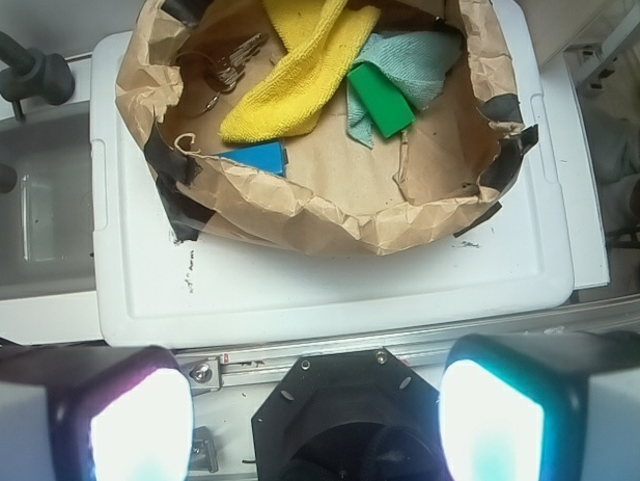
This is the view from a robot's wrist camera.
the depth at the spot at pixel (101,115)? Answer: 0.303 m.
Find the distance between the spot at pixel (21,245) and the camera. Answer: 0.319 m.
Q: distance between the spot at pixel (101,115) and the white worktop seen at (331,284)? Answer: 0.265 m.
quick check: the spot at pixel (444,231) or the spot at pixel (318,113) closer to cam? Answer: The spot at pixel (444,231).
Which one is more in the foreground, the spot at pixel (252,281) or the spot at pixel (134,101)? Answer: The spot at pixel (134,101).
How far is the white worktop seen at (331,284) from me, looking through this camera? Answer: 0.285 m.
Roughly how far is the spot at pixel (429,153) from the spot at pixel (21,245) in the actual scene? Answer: 0.412 m.
